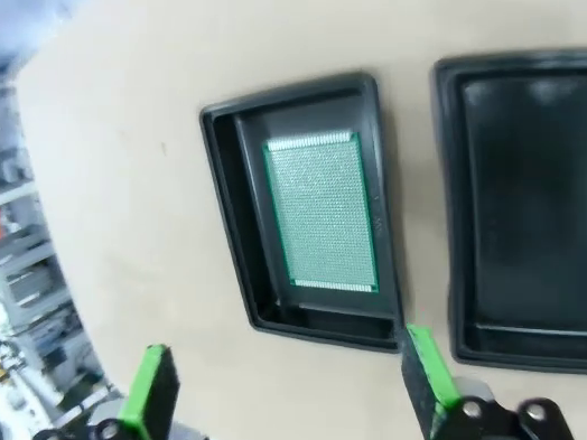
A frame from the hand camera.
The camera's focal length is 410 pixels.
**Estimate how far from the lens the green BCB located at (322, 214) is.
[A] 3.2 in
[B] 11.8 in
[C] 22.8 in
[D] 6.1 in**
[B] 11.8 in

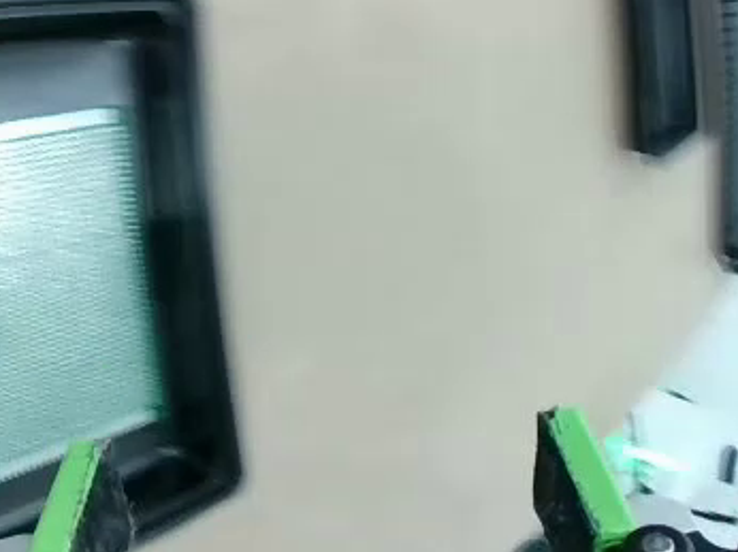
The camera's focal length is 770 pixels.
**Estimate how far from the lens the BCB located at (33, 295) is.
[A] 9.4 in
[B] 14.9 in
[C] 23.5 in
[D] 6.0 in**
[A] 9.4 in

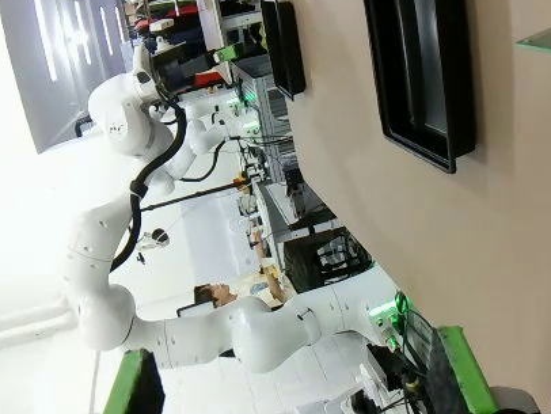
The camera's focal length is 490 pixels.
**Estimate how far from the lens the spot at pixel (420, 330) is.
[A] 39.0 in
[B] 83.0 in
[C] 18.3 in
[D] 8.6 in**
[A] 39.0 in

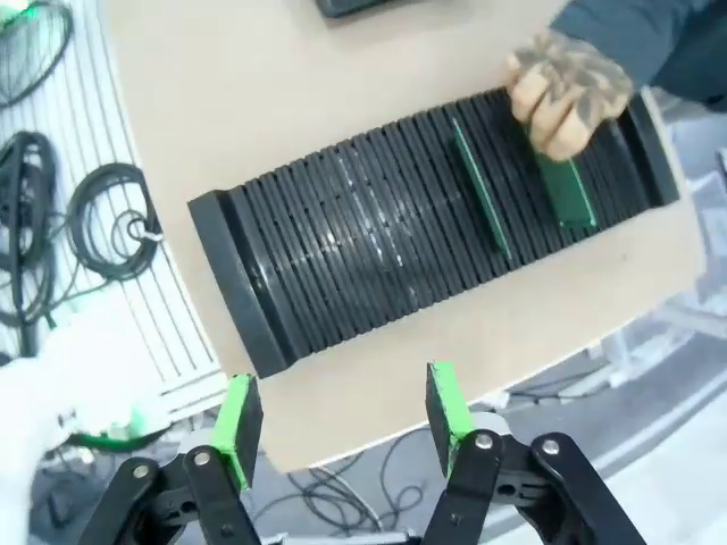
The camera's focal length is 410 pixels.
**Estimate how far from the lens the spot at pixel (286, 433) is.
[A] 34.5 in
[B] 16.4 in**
[B] 16.4 in

